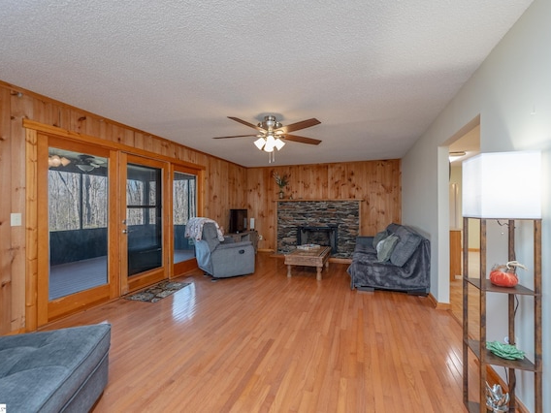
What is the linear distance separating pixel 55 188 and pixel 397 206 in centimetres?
621

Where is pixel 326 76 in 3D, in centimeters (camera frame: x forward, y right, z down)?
(213, 45, -113)

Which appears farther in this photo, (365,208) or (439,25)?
(365,208)

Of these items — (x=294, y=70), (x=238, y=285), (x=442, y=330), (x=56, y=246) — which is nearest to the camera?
(x=294, y=70)

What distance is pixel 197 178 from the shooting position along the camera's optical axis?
5.30 m

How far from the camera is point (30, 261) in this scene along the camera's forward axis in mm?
2721

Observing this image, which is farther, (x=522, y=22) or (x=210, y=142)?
(x=210, y=142)

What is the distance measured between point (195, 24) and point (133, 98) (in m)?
1.50

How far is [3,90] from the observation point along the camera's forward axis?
2.52m

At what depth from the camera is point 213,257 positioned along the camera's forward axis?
4380mm

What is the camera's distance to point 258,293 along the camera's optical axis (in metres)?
3.70

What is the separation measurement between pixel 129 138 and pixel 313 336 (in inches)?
142

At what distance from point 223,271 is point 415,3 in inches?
164

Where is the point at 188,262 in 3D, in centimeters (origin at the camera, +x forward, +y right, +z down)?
(506, -170, 111)

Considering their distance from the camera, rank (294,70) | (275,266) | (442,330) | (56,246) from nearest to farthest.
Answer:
(294,70) < (442,330) < (56,246) < (275,266)

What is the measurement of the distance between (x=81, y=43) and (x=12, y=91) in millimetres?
1428

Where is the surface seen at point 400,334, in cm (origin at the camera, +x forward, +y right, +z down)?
(241, 125, 128)

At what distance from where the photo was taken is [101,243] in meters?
3.45

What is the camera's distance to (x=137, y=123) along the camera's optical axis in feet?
11.6

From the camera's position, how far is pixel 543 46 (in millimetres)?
1219

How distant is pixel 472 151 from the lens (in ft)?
15.0

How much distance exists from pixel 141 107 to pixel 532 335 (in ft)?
12.7
